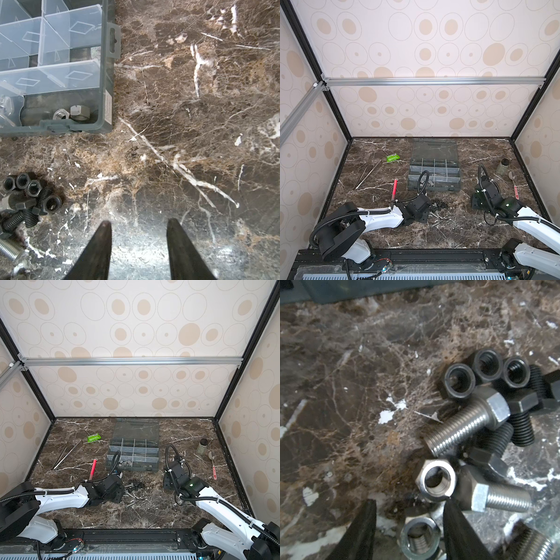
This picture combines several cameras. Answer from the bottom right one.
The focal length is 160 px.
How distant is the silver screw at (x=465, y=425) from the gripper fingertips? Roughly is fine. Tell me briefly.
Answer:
About 2 inches.
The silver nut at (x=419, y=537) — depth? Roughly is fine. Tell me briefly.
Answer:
The camera is 4 inches from the silver nut at (x=419, y=537).
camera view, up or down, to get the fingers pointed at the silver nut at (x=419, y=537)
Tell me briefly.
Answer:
The answer is down.
